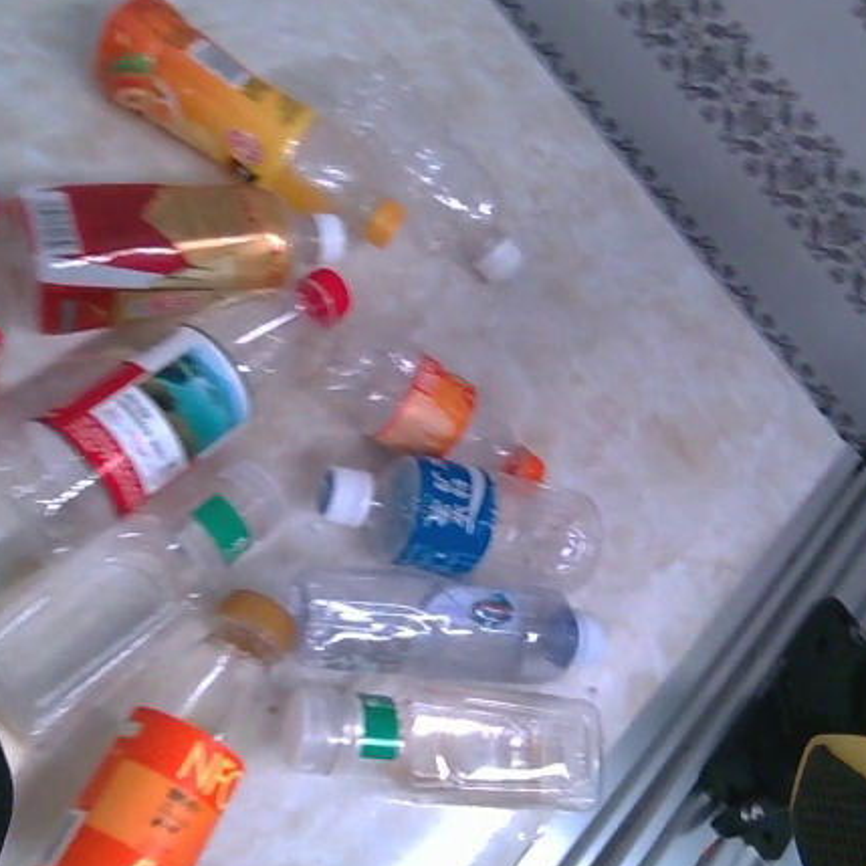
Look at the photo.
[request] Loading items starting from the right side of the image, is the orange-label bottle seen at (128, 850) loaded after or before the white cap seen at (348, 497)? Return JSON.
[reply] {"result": "after"}
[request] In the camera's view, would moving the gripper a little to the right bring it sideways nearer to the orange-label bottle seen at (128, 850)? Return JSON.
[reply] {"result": "no"}
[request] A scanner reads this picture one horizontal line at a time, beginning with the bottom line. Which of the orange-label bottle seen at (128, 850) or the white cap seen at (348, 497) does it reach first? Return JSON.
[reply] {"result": "the orange-label bottle"}
